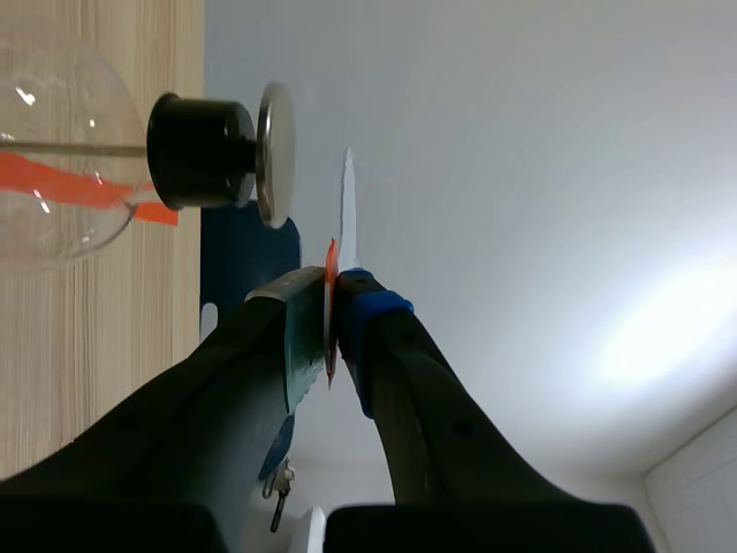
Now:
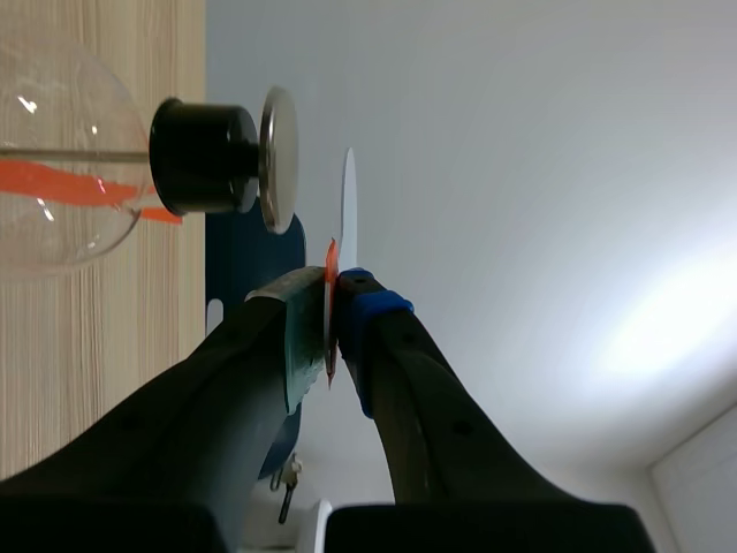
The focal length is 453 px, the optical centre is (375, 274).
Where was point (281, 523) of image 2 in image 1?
[273, 532]
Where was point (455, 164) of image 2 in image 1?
[451, 170]
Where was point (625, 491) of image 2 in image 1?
[622, 495]
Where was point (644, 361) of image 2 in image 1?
[637, 368]
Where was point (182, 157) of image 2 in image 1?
[179, 150]
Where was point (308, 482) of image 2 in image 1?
[301, 488]
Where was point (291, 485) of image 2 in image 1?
[284, 492]
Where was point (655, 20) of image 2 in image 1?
[648, 31]
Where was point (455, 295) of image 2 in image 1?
[450, 301]
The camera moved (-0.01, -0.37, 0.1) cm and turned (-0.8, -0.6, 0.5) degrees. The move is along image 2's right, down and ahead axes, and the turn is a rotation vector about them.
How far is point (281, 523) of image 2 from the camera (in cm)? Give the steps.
Same point in image 1: (273, 532)
Lens distortion: small
Without the rotation = (273, 532) rotated by (0.8, 0.6, -0.5) degrees = (281, 524)
Shift in y = 524 - 523 = 1 px, too small to triangulate
Depth ~ 255.4 cm
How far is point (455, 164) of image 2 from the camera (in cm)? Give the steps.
Same point in image 1: (451, 170)
Lens distortion: small
Without the rotation = (451, 170) rotated by (0.8, 0.6, -0.5) degrees = (455, 162)
Shift in y = 162 - 164 = -2 px, too small to triangulate
Depth ~ 115.4 cm
